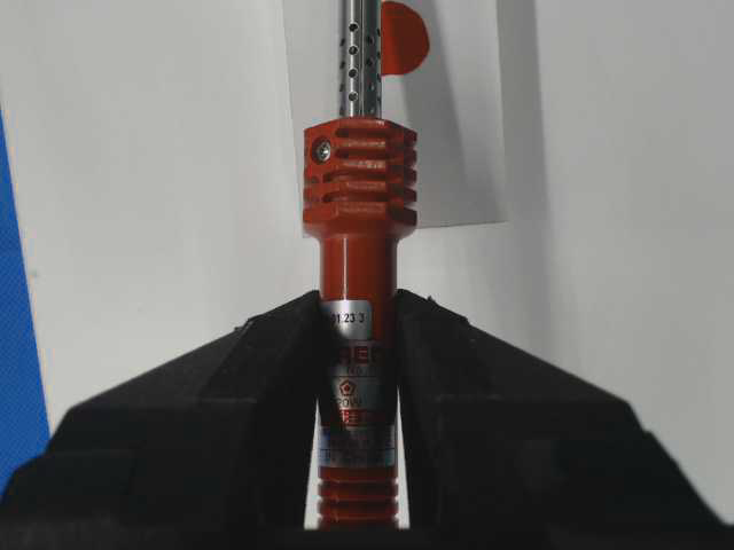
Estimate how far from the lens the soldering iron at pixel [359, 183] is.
around 14.7 cm
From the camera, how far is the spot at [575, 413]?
around 8.0 cm
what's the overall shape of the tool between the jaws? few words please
long, thin and roughly cylindrical
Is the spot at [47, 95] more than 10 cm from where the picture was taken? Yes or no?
yes
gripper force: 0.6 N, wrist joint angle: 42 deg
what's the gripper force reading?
the gripper force reads 0.6 N.
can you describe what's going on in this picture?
two dark gripper jaws are on either side of a red-handled tool with a perforated metal tube at its top end. it's above a pale surface with a white sheet that has a red patch on it, and there's a strip of blue along the left edge.
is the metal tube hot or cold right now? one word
unknown
